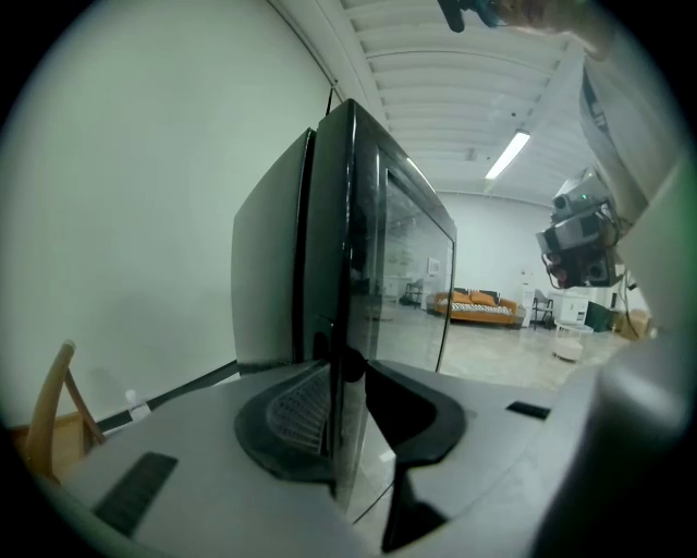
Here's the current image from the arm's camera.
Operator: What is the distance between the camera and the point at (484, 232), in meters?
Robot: Roughly 2.952 meters from the viewpoint.
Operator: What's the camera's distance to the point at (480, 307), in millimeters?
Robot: The camera is 2564 millimeters from the point at (480, 307).
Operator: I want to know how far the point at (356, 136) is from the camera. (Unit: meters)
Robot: It's roughly 0.090 meters from the lens.
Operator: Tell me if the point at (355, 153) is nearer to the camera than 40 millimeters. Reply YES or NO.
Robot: NO
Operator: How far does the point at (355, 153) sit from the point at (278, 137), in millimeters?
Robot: About 937 millimeters apart.
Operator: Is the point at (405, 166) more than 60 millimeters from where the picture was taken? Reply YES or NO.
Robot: YES
